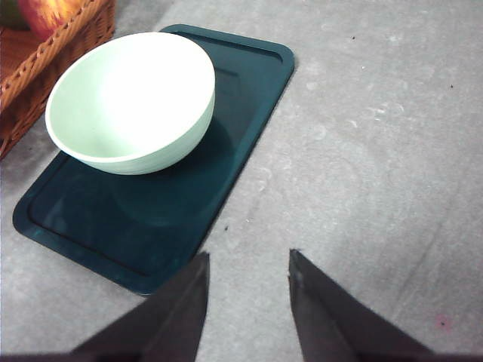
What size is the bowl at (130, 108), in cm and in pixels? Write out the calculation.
Actual size ≈ 13.0 cm
Edges: (47, 103), (213, 103)
Size in the image = 213 - 47 = 166 px
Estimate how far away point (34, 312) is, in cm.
25.1
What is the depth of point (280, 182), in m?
0.28
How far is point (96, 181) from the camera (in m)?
0.30
